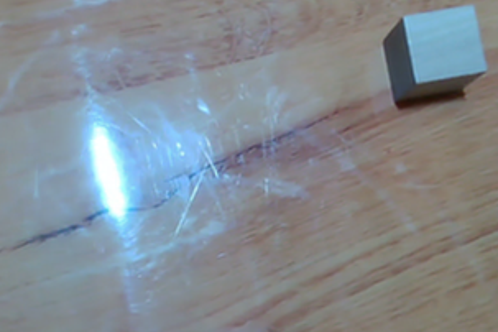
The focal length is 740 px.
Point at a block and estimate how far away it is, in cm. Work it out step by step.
Location: (434, 46)
Edges: (386, 63), (481, 44)
Apparent span = sqrt((481 - 386)^2 + (63 - 44)^2) = 97 px
Real span: about 4.0 cm
Depth = focal length * real span / apparent span = 740 * 4.0 / 97 = 30.5 cm
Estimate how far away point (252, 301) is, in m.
0.331
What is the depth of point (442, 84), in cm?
31.7
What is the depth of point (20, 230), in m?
0.331
